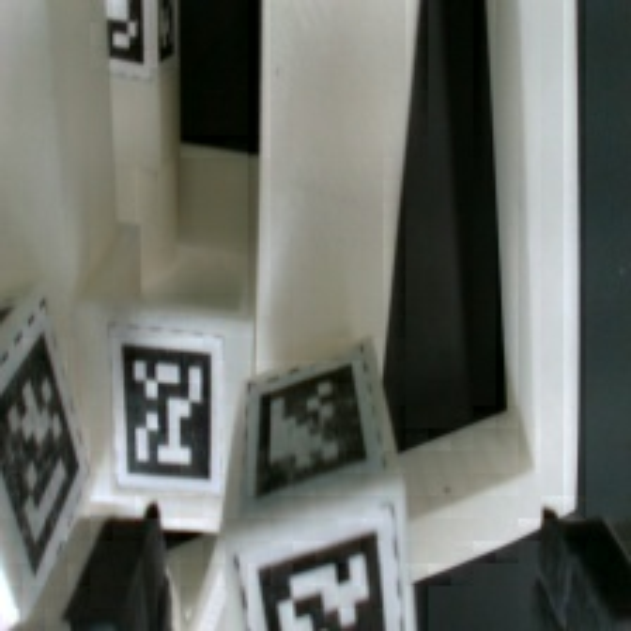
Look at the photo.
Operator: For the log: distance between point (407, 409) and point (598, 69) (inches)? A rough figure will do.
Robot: It's about 5 inches.
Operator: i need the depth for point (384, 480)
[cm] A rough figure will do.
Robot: 7 centimetres.
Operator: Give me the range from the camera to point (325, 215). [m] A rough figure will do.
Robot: I'd say 0.10 metres.
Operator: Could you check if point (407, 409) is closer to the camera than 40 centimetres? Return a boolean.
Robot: true
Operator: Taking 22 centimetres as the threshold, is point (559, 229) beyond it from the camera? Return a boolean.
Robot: false
